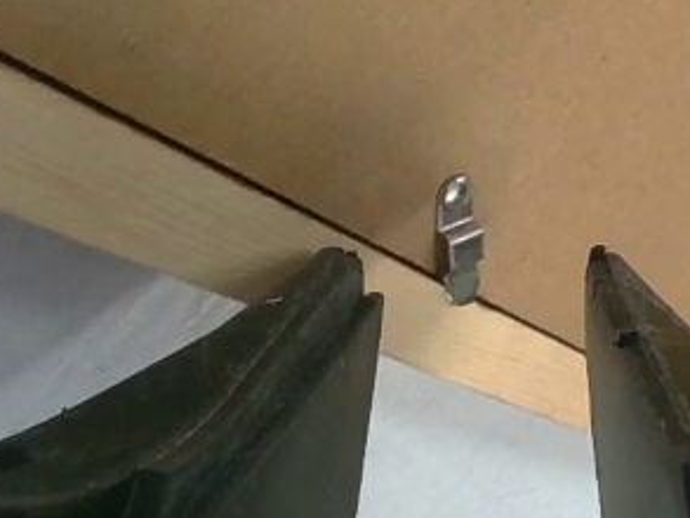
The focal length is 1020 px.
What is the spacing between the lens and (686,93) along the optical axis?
198mm

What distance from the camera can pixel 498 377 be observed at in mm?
192

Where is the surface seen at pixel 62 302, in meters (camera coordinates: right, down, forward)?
(-0.039, 0.006, 0.154)

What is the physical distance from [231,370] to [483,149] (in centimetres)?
8.4

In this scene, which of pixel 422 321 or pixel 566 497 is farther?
pixel 566 497

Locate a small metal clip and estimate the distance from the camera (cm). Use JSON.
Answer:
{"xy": [458, 234], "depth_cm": 17.1}

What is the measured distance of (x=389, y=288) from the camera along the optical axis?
6.58 inches

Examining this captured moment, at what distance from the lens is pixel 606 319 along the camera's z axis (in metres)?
0.117

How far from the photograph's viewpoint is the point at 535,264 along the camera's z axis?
0.624ft

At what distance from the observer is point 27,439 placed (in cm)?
8.5

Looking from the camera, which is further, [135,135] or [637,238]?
[637,238]

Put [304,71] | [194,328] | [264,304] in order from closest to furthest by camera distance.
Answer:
[264,304]
[304,71]
[194,328]

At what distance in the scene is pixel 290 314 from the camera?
0.115 m

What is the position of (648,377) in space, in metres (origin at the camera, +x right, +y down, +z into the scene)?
(0.028, 0.011, 0.092)

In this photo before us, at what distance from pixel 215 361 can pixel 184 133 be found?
1.72 inches

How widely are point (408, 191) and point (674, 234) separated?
80mm

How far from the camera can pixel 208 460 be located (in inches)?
3.11

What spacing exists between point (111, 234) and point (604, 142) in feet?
0.323
